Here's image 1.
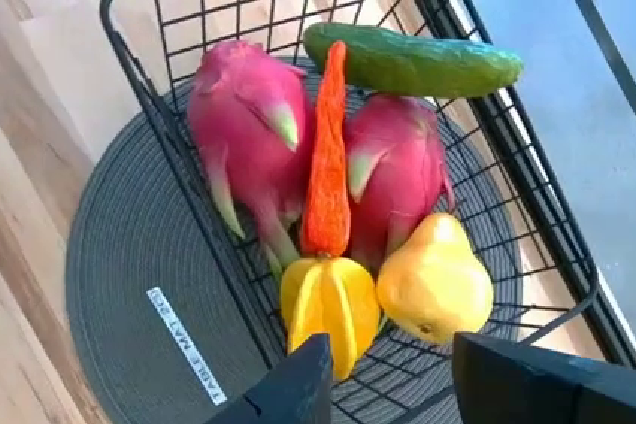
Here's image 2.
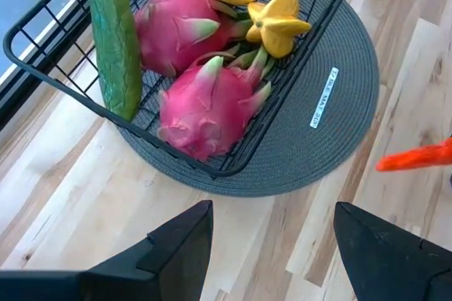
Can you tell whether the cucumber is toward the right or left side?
Left
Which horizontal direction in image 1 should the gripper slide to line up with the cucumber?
Right
